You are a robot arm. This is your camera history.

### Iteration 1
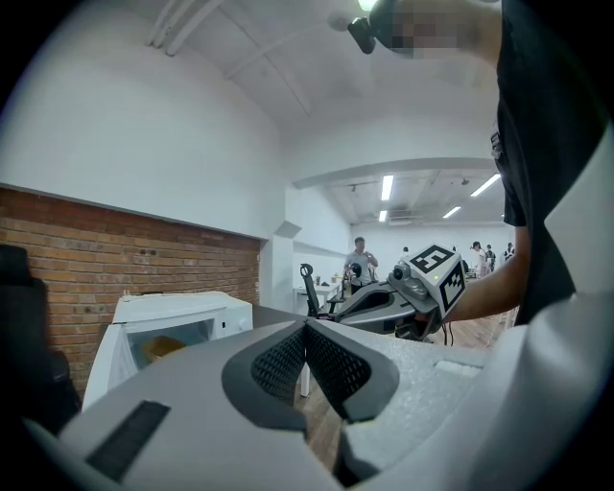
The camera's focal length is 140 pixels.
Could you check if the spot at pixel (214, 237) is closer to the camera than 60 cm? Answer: no

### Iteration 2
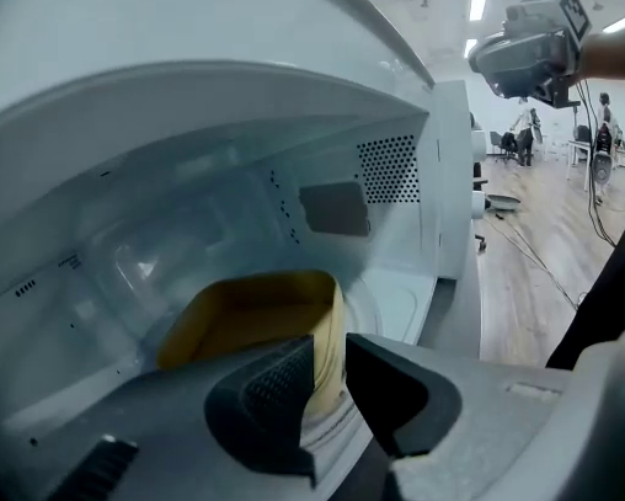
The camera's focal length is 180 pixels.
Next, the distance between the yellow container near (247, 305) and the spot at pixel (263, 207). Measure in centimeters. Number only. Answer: 16.8
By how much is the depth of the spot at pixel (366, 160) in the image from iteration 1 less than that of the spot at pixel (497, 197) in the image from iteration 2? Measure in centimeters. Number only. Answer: 29.0
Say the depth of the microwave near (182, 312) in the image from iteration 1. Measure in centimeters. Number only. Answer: 33.3

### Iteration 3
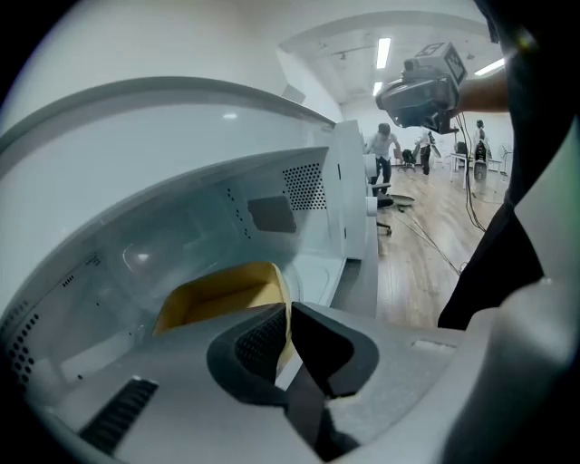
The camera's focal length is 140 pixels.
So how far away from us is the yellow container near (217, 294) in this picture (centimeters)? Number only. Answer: 16.5
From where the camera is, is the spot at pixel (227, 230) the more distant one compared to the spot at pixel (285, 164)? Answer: yes

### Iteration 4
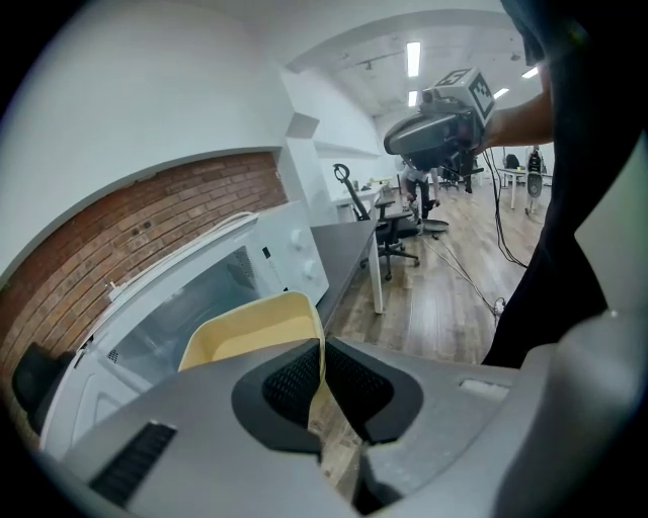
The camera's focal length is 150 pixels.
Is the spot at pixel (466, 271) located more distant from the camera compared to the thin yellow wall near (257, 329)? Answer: yes
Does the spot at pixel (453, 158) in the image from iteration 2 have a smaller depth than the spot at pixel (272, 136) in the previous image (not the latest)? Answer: no
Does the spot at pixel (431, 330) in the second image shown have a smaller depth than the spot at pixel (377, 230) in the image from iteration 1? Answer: yes
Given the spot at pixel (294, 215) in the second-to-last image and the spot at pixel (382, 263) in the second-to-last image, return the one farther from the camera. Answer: spot at pixel (382, 263) in the second-to-last image
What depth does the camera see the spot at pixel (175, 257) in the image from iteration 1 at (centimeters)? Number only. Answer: 80.1
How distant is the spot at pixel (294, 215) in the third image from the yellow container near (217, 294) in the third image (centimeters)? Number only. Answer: 16.5
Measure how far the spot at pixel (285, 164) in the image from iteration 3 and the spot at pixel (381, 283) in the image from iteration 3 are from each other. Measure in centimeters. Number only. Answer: 115.3
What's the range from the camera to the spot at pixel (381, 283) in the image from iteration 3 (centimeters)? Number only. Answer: 93.0
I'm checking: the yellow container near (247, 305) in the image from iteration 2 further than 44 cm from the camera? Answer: no
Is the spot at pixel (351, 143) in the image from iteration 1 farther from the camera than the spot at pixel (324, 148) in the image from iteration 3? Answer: yes
